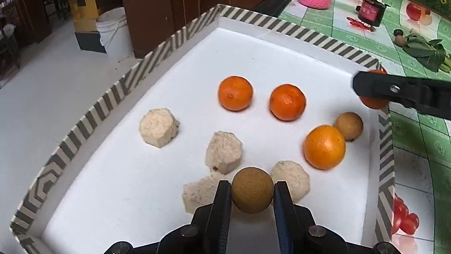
Prompt: Judging by true size rather than image size, which is smaller: the small round brown fruit at (253, 187) or the bigger orange at (324, 148)?
Response: small round brown fruit

Prompt: To bring the small round brown fruit at (253, 187) to the white tray at (119, 187), is the motion to the right or to the left in the image?
Response: left

Prompt: vertically in the picture, does the white tray at (119, 187) go down or up to reach the bigger orange at (324, 148)?
Response: up

Prompt: The location of the bigger orange at (324, 148): how do I move the small round brown fruit at (253, 187) there, using the camera's left/right, up/down and forward/back? Report lengths in centimetres. Positive means right and up and forward.
Response: [5.3, 1.6, 4.8]

